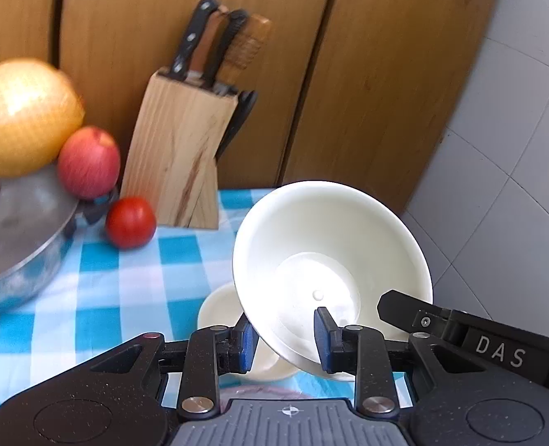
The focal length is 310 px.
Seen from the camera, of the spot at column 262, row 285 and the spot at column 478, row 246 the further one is the spot at column 478, row 246.
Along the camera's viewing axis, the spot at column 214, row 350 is 8.6 cm out.
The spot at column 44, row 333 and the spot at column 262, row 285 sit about 27.4 cm from each other.
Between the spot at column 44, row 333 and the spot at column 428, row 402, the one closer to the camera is the spot at column 428, row 402.
